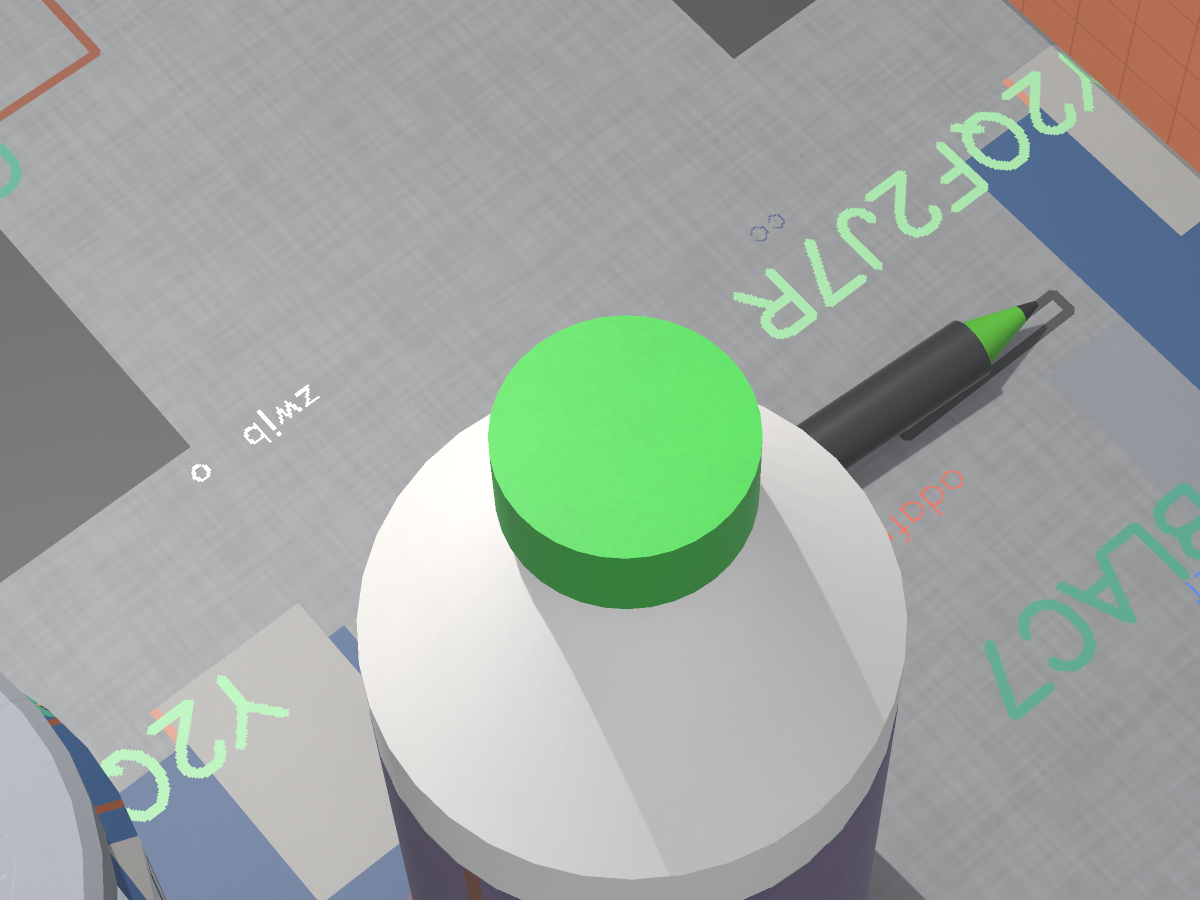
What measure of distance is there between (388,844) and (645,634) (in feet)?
0.483

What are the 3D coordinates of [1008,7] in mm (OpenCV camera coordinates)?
(73, -79, 554)

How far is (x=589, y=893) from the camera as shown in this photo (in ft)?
1.213

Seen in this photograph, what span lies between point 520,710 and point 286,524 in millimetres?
160

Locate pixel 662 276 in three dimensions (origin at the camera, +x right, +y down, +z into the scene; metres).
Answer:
(0.011, -0.030, 0.530)

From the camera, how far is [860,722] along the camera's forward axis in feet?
1.209

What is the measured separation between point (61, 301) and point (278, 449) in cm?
4.9

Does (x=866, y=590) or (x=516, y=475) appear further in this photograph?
(x=866, y=590)

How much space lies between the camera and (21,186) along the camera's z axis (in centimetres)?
54.2

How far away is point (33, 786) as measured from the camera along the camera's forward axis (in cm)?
36.8

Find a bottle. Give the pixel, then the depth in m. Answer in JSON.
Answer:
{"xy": [633, 640], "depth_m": 0.348}

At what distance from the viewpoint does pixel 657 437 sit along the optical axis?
33.6cm

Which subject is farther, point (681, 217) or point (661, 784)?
point (681, 217)

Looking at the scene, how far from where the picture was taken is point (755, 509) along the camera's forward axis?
0.343 meters

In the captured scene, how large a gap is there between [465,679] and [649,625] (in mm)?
26

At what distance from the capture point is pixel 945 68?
54.9cm

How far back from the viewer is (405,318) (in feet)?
1.731

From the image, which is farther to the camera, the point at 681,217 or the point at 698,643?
the point at 681,217
